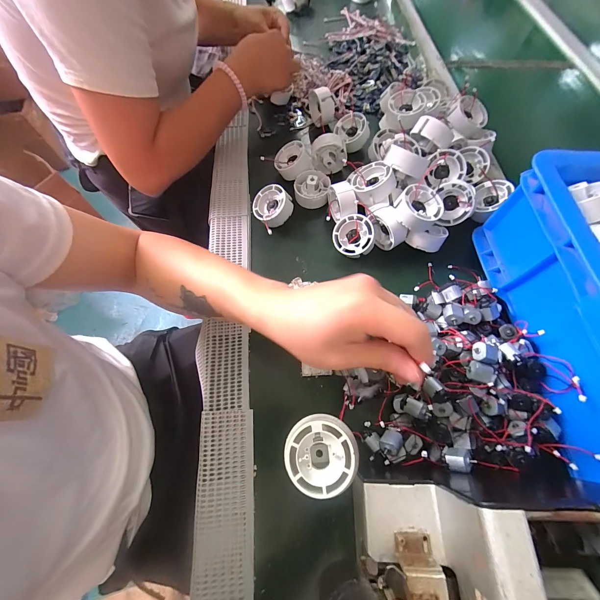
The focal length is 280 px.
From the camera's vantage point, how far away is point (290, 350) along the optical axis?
0.22 m

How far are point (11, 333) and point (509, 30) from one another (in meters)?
1.71

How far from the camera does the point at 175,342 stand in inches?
18.25

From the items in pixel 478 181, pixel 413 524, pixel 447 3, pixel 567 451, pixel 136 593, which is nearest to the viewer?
pixel 413 524

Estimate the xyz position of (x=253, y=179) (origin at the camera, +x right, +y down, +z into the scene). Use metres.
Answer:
(-0.081, -0.211, 0.485)

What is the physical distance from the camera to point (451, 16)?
1.01 metres

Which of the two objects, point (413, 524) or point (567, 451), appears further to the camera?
point (567, 451)

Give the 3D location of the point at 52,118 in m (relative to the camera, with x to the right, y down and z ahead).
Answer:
(-0.401, -0.295, 0.451)

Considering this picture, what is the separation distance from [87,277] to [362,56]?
63.7 cm

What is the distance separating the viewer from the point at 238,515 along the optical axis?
0.910 ft

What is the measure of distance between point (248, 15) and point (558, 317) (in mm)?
662

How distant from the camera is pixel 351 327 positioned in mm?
194

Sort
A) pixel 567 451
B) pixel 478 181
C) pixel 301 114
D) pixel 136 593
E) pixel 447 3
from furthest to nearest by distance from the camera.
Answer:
pixel 447 3 → pixel 136 593 → pixel 301 114 → pixel 478 181 → pixel 567 451

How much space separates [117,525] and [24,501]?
0.12 metres

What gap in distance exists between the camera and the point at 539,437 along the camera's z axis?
10.66 inches

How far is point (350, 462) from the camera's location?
0.733 feet

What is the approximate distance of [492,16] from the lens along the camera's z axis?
101.5 centimetres

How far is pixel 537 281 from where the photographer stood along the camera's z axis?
298mm

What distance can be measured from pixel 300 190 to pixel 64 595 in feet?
1.76

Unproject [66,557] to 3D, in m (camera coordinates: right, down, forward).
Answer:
(-0.213, 0.235, 0.254)

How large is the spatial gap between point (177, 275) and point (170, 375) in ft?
0.67

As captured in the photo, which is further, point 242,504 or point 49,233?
point 242,504

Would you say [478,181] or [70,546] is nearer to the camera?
[70,546]
